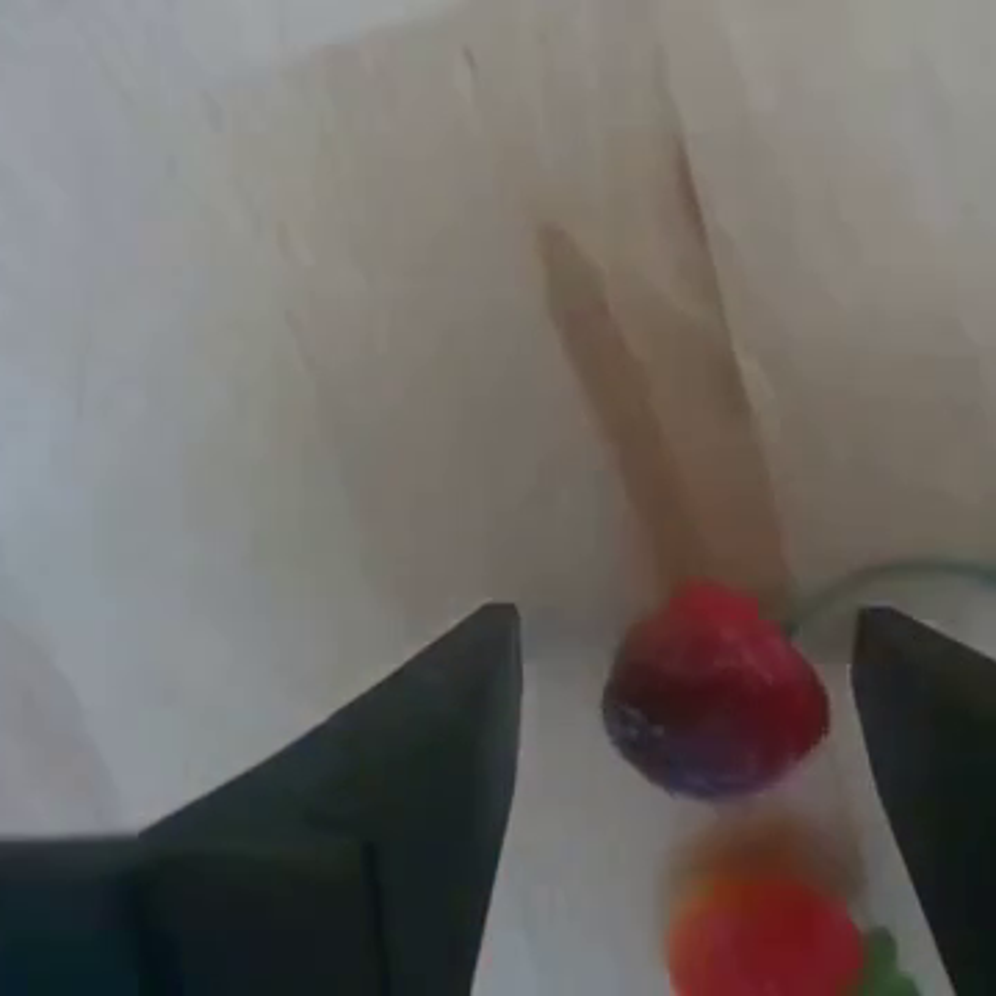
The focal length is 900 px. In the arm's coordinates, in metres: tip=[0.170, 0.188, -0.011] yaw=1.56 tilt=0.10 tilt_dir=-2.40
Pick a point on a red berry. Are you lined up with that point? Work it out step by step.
Red berry: pixel (709, 695)
Where the gripper would land: (709, 649)
Error right in the picture ≈ -0.001 m
Error up in the picture ≈ 0.000 m
Picture right, in the arm's axes = (cos(yaw), sin(yaw)) = (cos(1.56), sin(1.56)) = (0.011, 1.000)
Picture up, in the arm's axes = (-sin(yaw), cos(yaw)) = (-1.000, 0.011)
Move = error right * picture right + error up * picture up = -0.001 * (0.011, 1.000) + 0.000 * (-1.000, 0.011) = (0.000, -0.001) m
New position = tip + move = (0.170, 0.188) + (0.000, -0.001) = (0.170, 0.187) m
Length of the move = sqrt(0.000^2 + (-0.001)^2) = 0.001 m
Lined up (within 0.02 m)? 0.001 < 0.02, so yes
